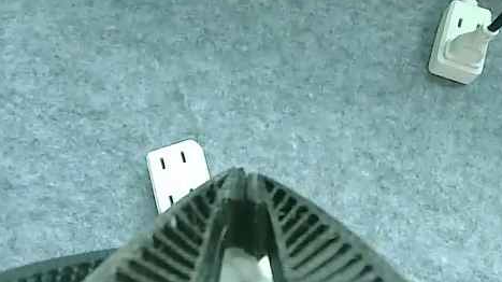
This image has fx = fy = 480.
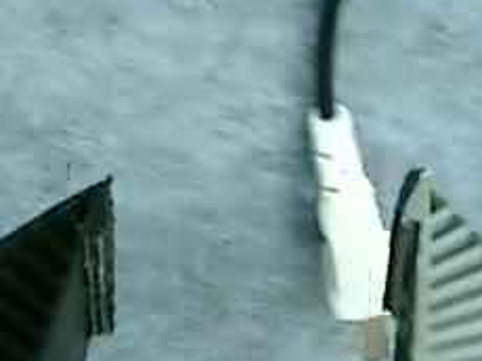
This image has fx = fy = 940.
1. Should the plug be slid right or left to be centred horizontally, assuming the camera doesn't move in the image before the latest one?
left
